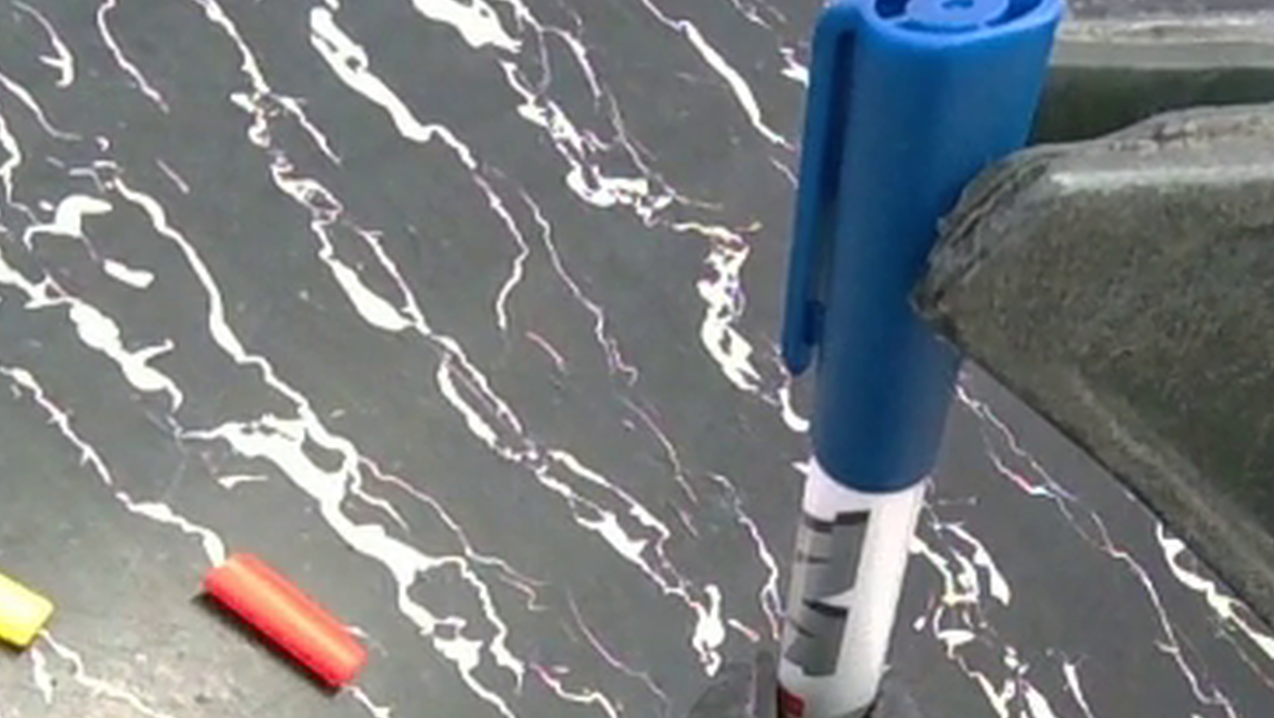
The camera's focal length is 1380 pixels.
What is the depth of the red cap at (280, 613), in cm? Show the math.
Actual span ≈ 4.2 cm
Edges: (219, 568), (359, 673)
Apparent span = √((359 − 219)² + (673 − 568)²) = 175 px
Depth = focal length × actual span / apparent span = 1380 × 4.2 / 175 = 33.1 cm
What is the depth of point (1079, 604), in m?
0.531
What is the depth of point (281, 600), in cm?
33.8
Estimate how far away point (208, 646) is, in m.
0.333
